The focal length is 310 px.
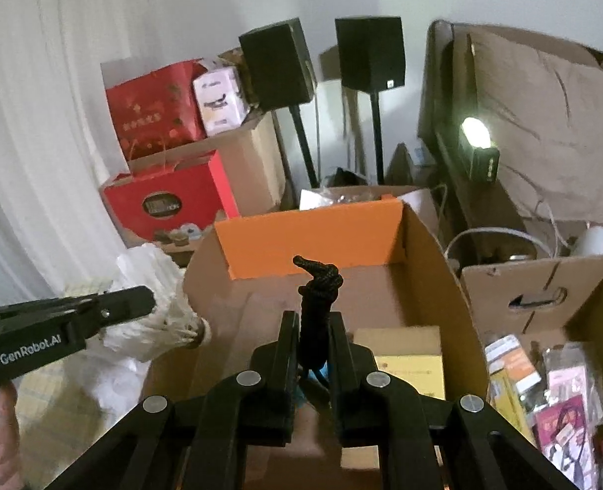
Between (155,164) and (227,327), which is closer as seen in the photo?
(227,327)

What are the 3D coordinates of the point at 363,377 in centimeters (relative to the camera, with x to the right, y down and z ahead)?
(1.8, 3.9, 8.2)

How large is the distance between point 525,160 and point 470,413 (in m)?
0.794

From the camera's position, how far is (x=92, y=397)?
251mm

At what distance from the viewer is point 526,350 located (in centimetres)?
31.3

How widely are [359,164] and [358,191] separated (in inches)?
15.03

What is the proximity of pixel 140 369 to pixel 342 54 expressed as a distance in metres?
0.868

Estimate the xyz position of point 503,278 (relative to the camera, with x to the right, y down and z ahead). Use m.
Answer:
(0.218, 0.037, 0.279)

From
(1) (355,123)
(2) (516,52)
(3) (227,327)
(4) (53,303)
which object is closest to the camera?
(4) (53,303)

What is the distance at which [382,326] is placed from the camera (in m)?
0.316

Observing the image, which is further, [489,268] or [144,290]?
[489,268]

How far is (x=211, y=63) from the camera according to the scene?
66.1 centimetres

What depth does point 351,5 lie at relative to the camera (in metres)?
0.743

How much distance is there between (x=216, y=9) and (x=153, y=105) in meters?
0.475

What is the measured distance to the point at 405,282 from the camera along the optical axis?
13.99 inches

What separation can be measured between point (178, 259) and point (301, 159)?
0.564m

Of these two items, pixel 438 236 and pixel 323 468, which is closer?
pixel 323 468

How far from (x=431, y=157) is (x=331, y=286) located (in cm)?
86.1

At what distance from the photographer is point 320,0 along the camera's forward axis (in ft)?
2.436

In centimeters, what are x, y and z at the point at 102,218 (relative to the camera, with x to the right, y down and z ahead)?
(-45.8, -5.8, 59.5)

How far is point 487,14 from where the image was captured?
25.79 inches

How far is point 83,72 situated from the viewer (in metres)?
0.526

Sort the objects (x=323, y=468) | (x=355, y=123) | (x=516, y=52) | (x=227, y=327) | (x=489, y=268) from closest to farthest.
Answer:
1. (x=323, y=468)
2. (x=489, y=268)
3. (x=227, y=327)
4. (x=516, y=52)
5. (x=355, y=123)
